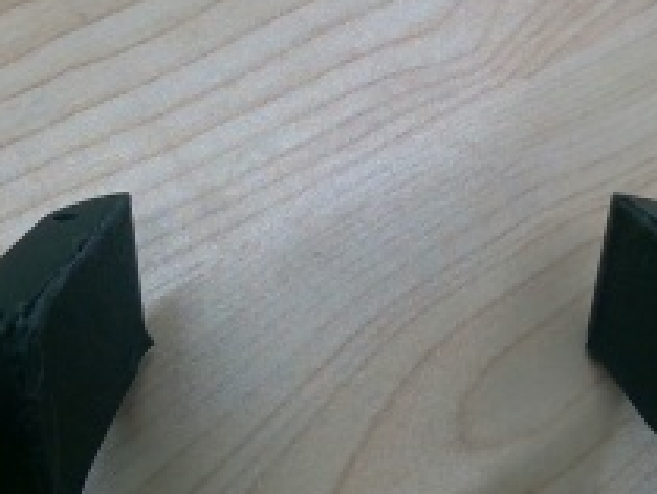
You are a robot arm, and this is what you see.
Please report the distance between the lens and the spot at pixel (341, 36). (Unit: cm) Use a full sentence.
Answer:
The spot at pixel (341, 36) lies at roughly 13.4 cm from the camera.
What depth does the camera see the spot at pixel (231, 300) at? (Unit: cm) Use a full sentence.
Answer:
From where the picture was taken, the spot at pixel (231, 300) is about 11.0 cm away.
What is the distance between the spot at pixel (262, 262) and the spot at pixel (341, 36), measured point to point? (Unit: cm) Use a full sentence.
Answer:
A straight line from the spot at pixel (262, 262) to the spot at pixel (341, 36) would be 5.0 cm long.
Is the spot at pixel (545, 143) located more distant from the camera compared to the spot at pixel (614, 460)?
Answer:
yep
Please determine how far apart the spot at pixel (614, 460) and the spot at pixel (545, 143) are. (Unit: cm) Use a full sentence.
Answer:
The Euclidean distance from the spot at pixel (614, 460) to the spot at pixel (545, 143) measures 5.6 cm.
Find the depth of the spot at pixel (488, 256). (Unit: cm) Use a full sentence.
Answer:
From the look of it, the spot at pixel (488, 256) is 11.4 cm from the camera.
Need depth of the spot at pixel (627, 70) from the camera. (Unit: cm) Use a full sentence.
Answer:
From the viewpoint of this photo, the spot at pixel (627, 70) is 13.2 cm away.
